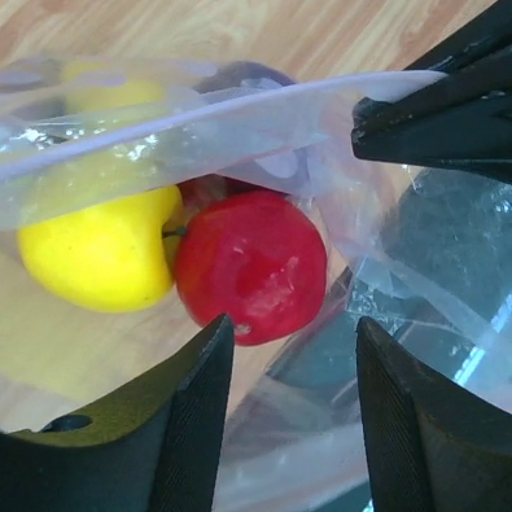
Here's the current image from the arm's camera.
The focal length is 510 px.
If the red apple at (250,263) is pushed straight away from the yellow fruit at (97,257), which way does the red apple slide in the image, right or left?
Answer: right
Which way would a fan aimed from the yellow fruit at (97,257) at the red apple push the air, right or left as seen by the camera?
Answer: right
